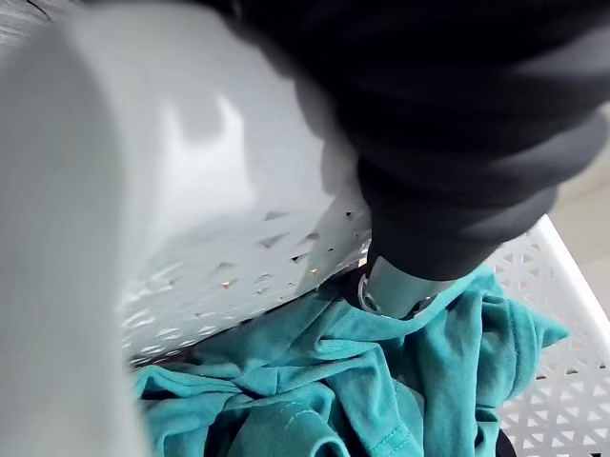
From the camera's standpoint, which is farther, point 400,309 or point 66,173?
point 400,309

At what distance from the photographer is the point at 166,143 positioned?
46mm

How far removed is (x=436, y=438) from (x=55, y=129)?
0.156 meters

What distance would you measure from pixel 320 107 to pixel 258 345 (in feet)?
0.307

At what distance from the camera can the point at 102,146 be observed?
4.5cm

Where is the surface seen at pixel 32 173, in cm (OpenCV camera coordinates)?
(-4.4, -1.0, 4.5)

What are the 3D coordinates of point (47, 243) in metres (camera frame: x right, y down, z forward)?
(-0.043, 0.001, 0.046)

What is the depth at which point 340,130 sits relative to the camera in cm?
6.1

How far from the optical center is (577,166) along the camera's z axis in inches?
1.96

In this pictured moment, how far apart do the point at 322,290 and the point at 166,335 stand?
5.9cm

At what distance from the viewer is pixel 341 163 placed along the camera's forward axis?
6.6cm

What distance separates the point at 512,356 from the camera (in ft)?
0.440

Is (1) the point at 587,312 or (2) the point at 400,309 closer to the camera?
(2) the point at 400,309

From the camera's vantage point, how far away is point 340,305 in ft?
0.381

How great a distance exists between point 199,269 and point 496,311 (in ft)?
0.466

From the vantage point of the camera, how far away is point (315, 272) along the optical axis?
10.1cm

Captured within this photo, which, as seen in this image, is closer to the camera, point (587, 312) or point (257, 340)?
point (257, 340)

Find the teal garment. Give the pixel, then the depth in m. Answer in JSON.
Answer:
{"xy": [334, 380], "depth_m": 0.116}
